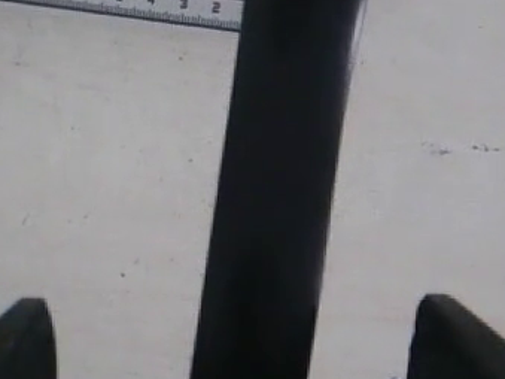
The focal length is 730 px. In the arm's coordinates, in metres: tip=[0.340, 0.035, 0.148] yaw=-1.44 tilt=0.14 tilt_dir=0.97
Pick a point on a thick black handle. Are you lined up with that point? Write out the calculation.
Thick black handle: at (268, 273)
Going straight down, the gripper lands at: (232, 347)
Offset right in the picture ~ 0.006 m
Offset up in the picture ~ 0.016 m
Picture right, in the arm's axes = (cos(yaw), sin(yaw)) = (cos(-1.44), sin(-1.44)) = (0.130, -0.991)
Picture up, in the arm's axes = (-sin(yaw), cos(yaw)) = (0.991, 0.130)
Move = offset right * picture right + offset up * picture up = 0.006 * (0.130, -0.991) + 0.016 * (0.991, 0.130) = (0.017, -0.004) m
Goal = tip + move = (0.340, 0.035) + (0.017, -0.004) = (0.357, 0.031) m
Length of the move = sqrt(0.017**2 + (-0.004)**2) = 0.017 m
Lined up (within 0.02 m)? 0.017 < 0.02, so yes
